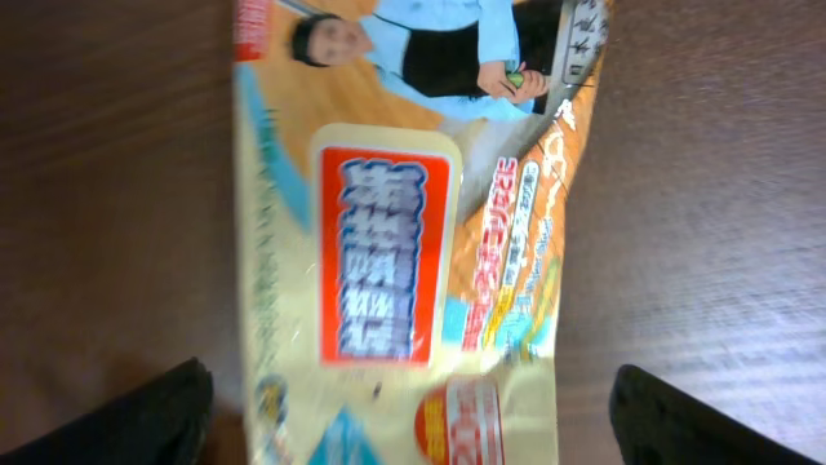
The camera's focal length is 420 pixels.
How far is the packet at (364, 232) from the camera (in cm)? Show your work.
True size ≈ 11.9 cm
Endpoints: (239, 232), (563, 232)
Size in the image = 563 - 239 = 324 px
Depth = focal length × true size / size in the image = 420 × 11.9 / 324 = 15.4 cm
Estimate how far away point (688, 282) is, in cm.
16.8
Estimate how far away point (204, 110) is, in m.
0.177
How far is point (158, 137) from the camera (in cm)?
18.3
